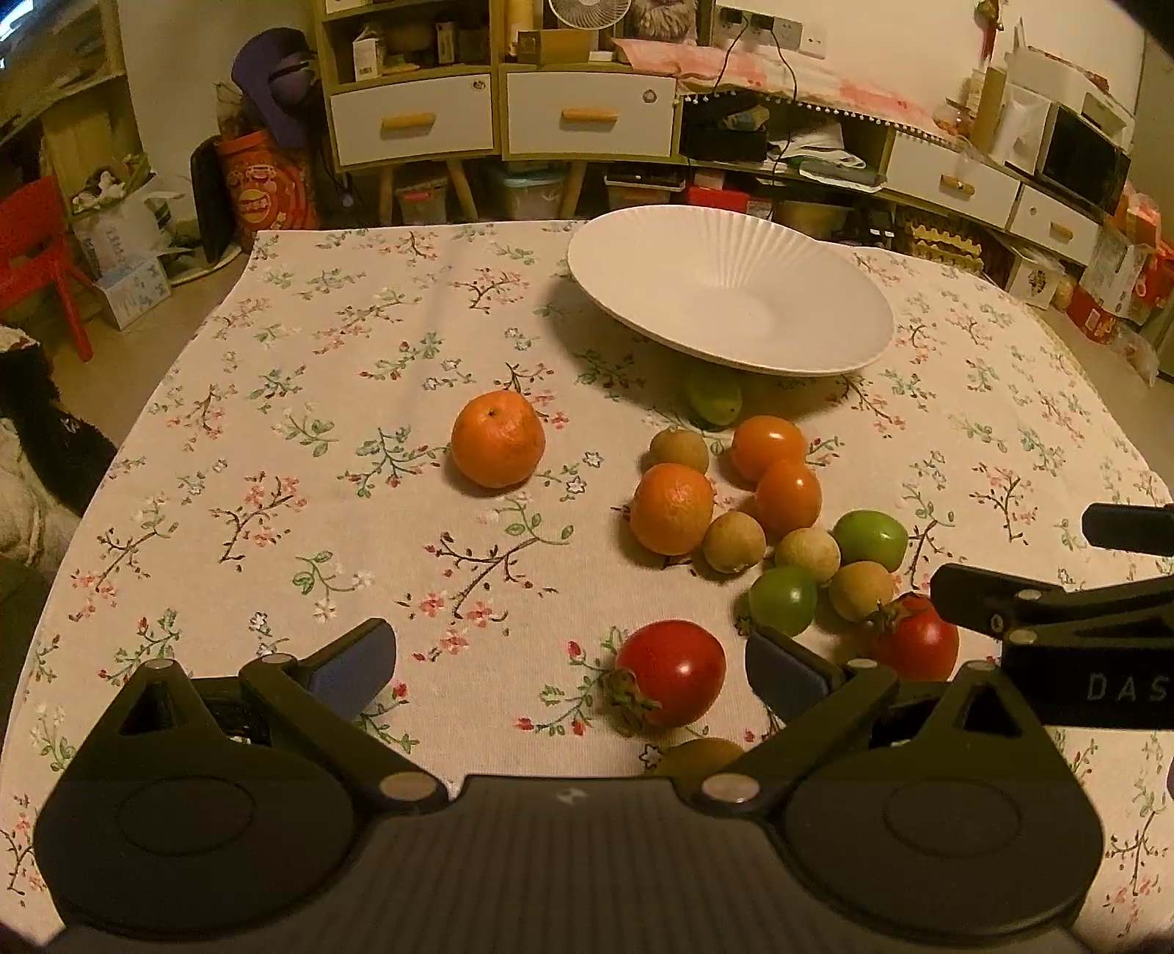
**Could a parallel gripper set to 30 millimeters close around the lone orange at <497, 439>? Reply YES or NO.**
NO

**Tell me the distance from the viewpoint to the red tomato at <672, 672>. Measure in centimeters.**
Close to 17 centimeters.

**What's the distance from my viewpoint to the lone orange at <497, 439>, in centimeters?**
The depth is 23 centimeters.

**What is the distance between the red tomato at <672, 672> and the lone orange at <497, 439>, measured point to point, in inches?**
About 5 inches.

